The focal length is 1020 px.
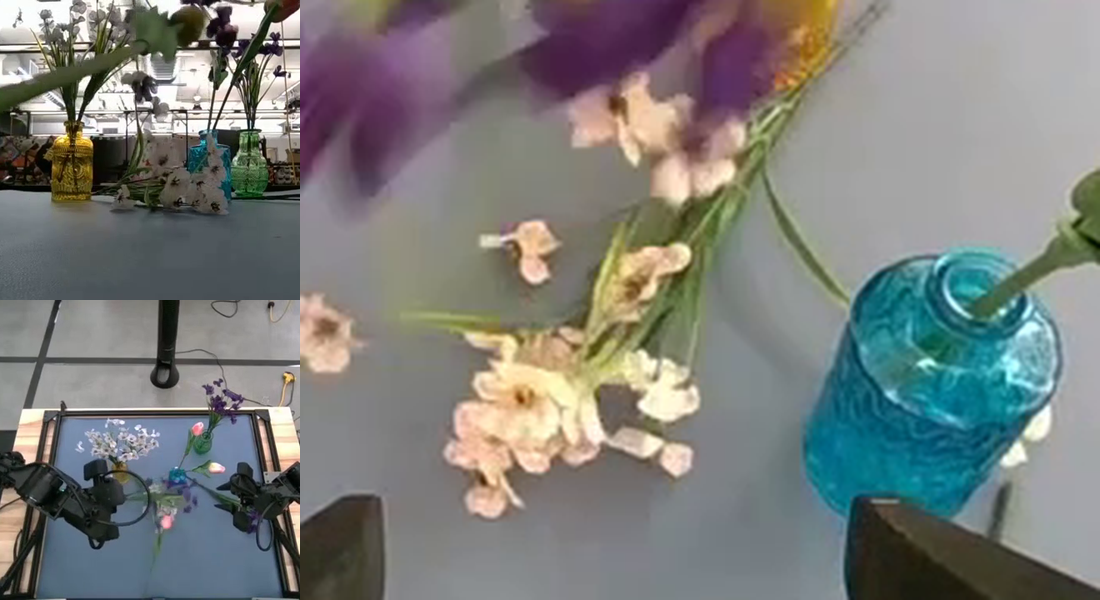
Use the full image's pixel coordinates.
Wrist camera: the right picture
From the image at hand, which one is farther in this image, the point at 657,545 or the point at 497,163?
the point at 497,163

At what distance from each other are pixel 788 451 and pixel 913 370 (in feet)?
0.296

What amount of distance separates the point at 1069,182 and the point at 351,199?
12.30 inches

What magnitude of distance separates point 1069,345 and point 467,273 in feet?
0.794

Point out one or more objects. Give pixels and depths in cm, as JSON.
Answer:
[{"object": "blue vase", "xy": [929, 383], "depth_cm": 30.7}, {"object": "loose white spray", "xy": [567, 385], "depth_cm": 35.9}]

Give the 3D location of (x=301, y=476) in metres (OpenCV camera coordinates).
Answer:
(-0.149, 0.066, 0.362)

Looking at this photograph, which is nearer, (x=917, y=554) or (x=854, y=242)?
(x=917, y=554)

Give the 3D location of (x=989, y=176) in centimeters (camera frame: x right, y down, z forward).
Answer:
(12.2, -5.2, 46.9)

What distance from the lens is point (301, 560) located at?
82 millimetres

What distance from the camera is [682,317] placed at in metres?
0.413

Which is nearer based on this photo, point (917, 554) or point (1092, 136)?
point (917, 554)

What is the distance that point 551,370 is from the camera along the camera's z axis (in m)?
0.370

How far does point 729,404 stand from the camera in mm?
395

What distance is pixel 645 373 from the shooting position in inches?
14.80

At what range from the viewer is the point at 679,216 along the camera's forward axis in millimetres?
439

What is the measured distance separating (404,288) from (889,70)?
9.79 inches

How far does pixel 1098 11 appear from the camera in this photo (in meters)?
0.534

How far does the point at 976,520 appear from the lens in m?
0.376
